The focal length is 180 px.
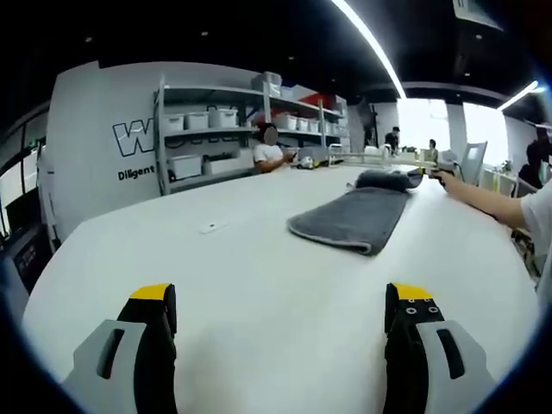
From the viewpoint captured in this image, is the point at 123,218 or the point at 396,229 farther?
the point at 123,218

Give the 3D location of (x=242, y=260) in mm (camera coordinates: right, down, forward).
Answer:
(-48, 71, 232)

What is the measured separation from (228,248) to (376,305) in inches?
8.35

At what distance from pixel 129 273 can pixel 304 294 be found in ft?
0.799

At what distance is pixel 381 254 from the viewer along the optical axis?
209 millimetres

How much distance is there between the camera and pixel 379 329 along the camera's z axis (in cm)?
10.4

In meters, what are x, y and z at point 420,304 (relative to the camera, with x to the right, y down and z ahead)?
(0.080, 0.055, 0.069)

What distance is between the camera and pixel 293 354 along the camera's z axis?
0.099m

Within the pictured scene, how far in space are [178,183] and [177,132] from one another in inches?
22.62

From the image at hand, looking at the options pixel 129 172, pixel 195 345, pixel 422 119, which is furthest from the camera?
pixel 422 119

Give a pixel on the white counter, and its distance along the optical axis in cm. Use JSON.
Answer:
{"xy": [233, 277], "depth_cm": 19.6}

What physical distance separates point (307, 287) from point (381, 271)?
89 millimetres

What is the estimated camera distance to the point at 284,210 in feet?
1.369

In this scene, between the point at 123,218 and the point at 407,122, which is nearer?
the point at 123,218

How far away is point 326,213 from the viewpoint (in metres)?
0.333

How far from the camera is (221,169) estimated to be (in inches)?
90.27

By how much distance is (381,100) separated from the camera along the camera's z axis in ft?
16.161

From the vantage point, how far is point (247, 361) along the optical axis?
0.093m
